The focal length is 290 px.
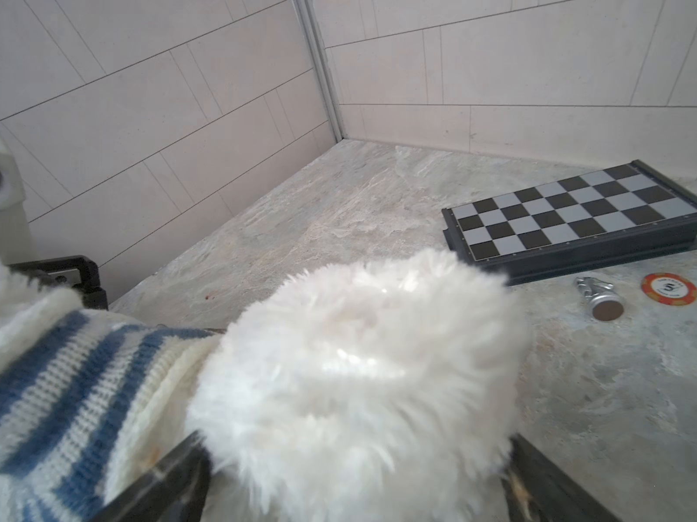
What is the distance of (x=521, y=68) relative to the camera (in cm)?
49.1

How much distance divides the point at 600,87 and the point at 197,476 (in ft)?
1.99

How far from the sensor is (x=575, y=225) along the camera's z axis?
34.1 cm

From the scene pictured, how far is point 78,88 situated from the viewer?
1.775ft

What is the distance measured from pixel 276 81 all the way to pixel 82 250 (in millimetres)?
554

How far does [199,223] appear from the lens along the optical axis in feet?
2.39

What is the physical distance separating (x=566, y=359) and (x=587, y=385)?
0.03m

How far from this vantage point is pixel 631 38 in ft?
1.28

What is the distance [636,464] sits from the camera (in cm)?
21.1

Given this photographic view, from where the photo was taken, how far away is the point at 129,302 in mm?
570

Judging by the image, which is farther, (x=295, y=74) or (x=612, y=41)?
(x=295, y=74)

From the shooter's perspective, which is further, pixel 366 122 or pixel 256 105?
pixel 366 122

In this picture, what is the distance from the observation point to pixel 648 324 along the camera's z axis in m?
0.28

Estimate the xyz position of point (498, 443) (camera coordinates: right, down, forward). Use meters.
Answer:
(0.038, 0.043, 0.071)

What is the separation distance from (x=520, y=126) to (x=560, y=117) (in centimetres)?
6.1

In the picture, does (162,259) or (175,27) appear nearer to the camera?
(175,27)

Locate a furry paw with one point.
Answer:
(353, 384)

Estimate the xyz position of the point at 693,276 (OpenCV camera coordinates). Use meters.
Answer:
(0.354, 0.015, 0.301)
